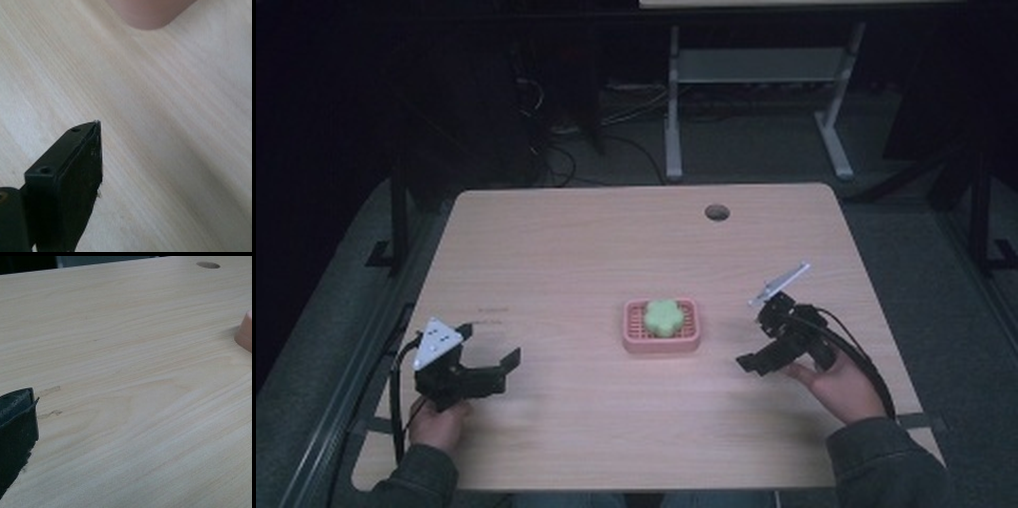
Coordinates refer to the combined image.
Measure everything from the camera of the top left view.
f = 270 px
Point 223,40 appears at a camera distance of 6.1 inches.
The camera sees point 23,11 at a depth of 7.2 inches.
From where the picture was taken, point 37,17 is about 7.1 inches away.
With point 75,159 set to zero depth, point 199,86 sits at 3.1 inches.
